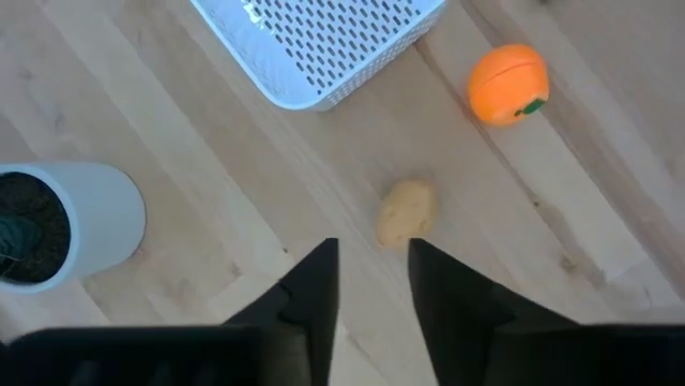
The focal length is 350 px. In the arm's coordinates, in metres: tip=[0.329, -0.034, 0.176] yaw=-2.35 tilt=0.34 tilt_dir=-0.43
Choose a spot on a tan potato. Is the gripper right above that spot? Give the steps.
Tan potato: pixel (408, 216)
Going straight down, the gripper lands at: (384, 214)
Gap right in the picture ≈ 0.018 m
Gap up in the picture ≈ -0.002 m
Picture right, in the arm's axes = (cos(yaw), sin(yaw)) = (cos(-2.35), sin(-2.35)) = (-0.703, -0.711)
Picture up, in the arm's axes = (-sin(yaw), cos(yaw)) = (0.711, -0.703)
Move = gap right × picture right + gap up × picture up = 0.018 × (-0.703, -0.711) + (-0.002) × (0.711, -0.703) = (-0.014, -0.011) m
Target = tip + move = (0.329, -0.034) + (-0.014, -0.011) = (0.315, -0.045) m
Distance to move = √((-0.014)² + (-0.011)²) = 0.018 m
Lined up (within 0.02 m)? 0.018 < 0.02, so yes
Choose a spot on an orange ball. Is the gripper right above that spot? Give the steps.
Orange ball: pixel (507, 82)
Going straight down, the gripper lands at: (384, 214)
Gap right in the picture ≈ 0.083 m
Gap up in the picture ≈ 0.091 m
Picture right, in the arm's axes = (cos(yaw), sin(yaw)) = (cos(-2.35), sin(-2.35)) = (-0.703, -0.711)
Picture up, in the arm's axes = (-sin(yaw), cos(yaw)) = (0.711, -0.703)
Move = gap right × picture right + gap up × picture up = 0.083 × (-0.703, -0.711) + 0.091 × (0.711, -0.703) = (0.006, -0.123) m
Target = tip + move = (0.329, -0.034) + (0.006, -0.123) = (0.335, -0.157) m
Distance to move = √(0.006² + (-0.123)²) = 0.123 m
Lined up (within 0.02 m)? 0.123 ≥ 0.02, so no
